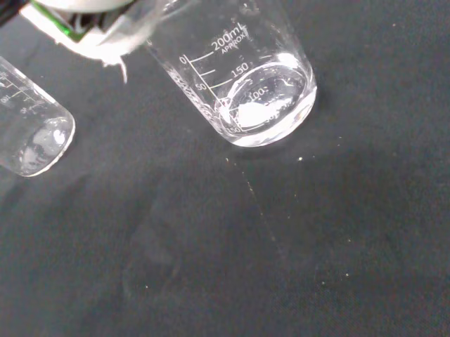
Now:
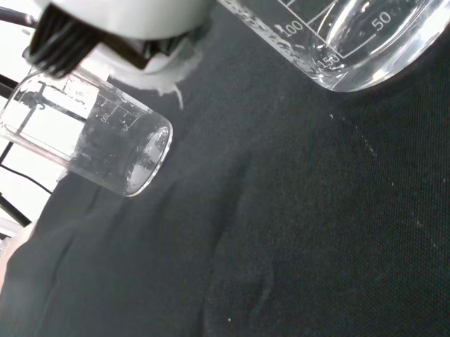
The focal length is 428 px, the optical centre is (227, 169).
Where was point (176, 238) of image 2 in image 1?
[89, 223]
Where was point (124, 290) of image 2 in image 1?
[32, 261]
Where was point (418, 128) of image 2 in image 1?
[278, 183]
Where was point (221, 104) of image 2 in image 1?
[131, 117]
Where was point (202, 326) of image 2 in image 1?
[121, 291]
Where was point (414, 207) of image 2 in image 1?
[272, 229]
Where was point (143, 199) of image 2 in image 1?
[44, 182]
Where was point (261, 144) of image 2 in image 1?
[170, 164]
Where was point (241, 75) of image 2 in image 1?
[150, 97]
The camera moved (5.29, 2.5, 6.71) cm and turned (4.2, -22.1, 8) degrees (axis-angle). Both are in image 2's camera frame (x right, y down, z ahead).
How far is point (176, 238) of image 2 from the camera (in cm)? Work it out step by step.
Same point in image 1: (89, 223)
Lens distortion: small
Corrected for the turn = (89, 223) rotated by (-4.2, 22.1, -8) degrees = (268, 259)
Parallax in x = 268 − 176 = 92 px
Pixels from centre = 268 − 227 = 41 px
Depth = (focal length × move right − pixels from centre × move ahead) / parallax = (428 × 5.29 − 41 × 6.71) / 92 = (2264.12 − 275.11) / 92 = 1989.01 / 92 = 21.6 cm
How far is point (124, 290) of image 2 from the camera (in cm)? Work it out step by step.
Same point in image 1: (32, 261)
Lens distortion: small
Corrected for the turn = (32, 261) rotated by (-4.2, 22.1, -8) degrees = (222, 299)
Parallax in x = 222 − 124 = 98 px
Pixels from centre = 222 − 227 = -5 px
Depth = (focal length × move right − pixels from centre × move ahead) / parallax = (428 × 5.29 − (-5) × 6.71) / 98 = (2264.12 − (-33.55)) / 98 = 2297.67 / 98 = 23.4 cm
